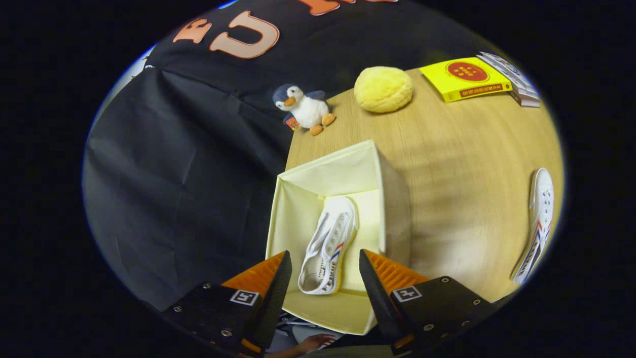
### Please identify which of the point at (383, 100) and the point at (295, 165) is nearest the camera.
the point at (383, 100)

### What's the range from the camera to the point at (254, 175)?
91.4 centimeters

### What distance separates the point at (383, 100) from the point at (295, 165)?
39.3 centimeters

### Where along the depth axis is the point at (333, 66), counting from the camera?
53.8 centimeters

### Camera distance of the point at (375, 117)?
41.7 centimeters

